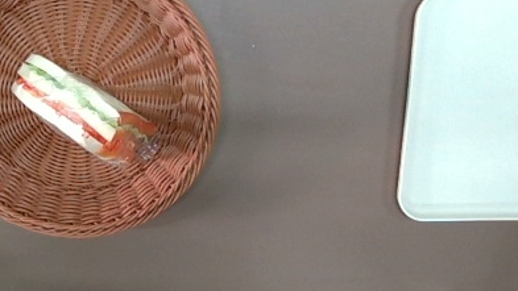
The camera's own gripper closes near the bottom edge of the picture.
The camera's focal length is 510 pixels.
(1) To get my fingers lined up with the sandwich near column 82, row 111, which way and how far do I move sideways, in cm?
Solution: left 8.2 cm
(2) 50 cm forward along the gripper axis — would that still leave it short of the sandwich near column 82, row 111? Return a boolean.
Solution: false
